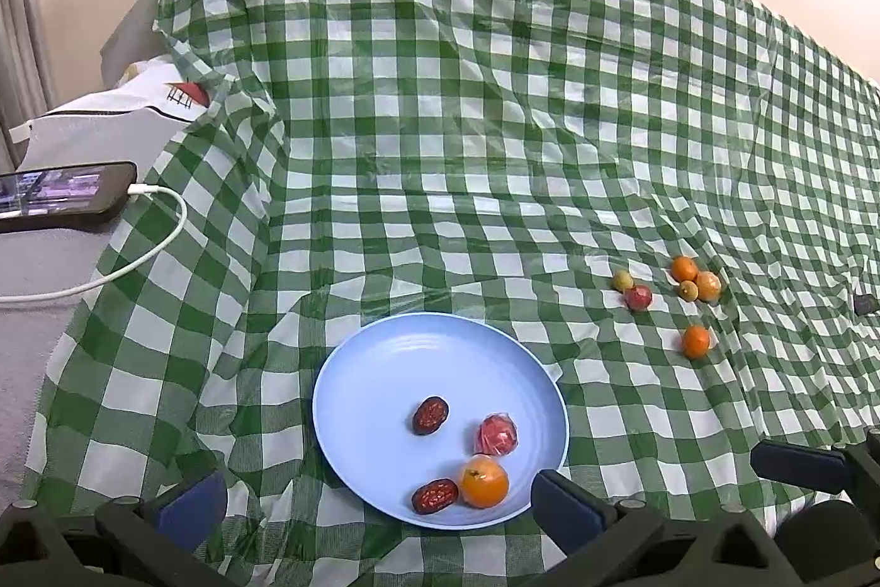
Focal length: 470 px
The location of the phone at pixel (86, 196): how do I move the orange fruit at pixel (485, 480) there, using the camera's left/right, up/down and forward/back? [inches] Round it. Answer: 11 to the left; 8 up; 1 back
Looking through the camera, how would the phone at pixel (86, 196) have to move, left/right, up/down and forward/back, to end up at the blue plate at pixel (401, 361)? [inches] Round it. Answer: 9 to the right; 5 down; 5 forward
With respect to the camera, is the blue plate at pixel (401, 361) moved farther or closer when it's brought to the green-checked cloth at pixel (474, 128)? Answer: farther
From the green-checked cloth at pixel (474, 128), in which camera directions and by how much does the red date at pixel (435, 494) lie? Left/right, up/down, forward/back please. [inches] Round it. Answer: 4 to the left; 17 down; 12 back
